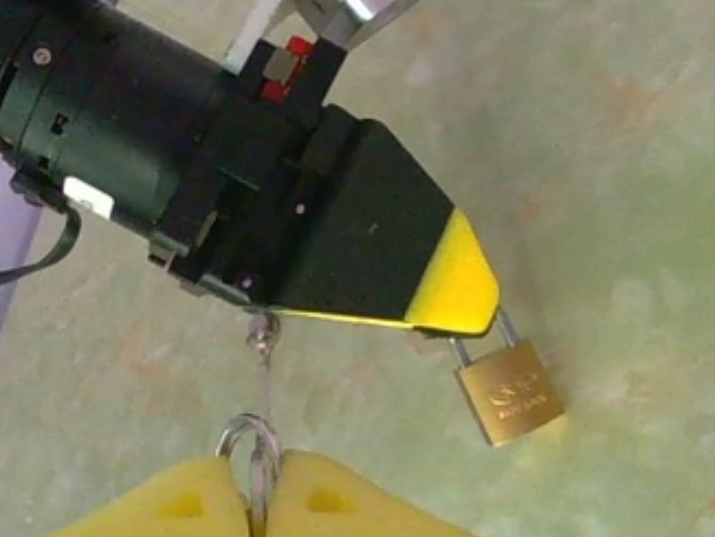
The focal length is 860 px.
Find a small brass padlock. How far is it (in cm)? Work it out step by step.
Pixel: (509, 390)
Opposite edges: (465, 395), (540, 359)
Span in pixels = sqrt((540 - 465)^2 + (395 - 359)^2) = 83 px
Actual span: about 2.5 cm
Distance from the camera = focal length * actual span / span in pixels = 860 * 2.5 / 83 = 25.9 cm
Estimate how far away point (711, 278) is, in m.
0.236
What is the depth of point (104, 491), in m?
0.468
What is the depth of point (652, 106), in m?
0.277
